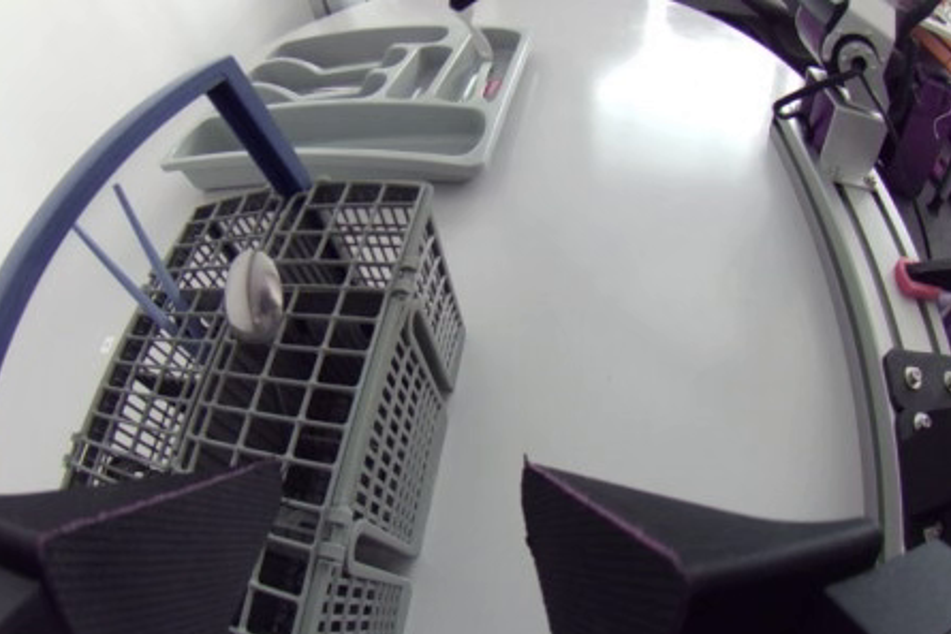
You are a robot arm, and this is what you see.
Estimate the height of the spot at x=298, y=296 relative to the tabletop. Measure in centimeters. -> 12.0 centimeters.
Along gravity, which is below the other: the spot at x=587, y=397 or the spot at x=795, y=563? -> The spot at x=587, y=397.
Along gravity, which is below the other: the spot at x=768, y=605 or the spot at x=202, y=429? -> The spot at x=202, y=429.
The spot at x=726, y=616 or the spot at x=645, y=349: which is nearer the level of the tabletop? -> The spot at x=645, y=349.
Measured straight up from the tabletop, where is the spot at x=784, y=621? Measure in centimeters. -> 20.9 centimeters.
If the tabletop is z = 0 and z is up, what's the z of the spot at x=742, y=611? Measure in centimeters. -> 21.0 centimeters.
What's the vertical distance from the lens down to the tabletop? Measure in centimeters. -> 25.9 centimeters.
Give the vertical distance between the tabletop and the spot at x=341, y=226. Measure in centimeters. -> 11.9 centimeters.
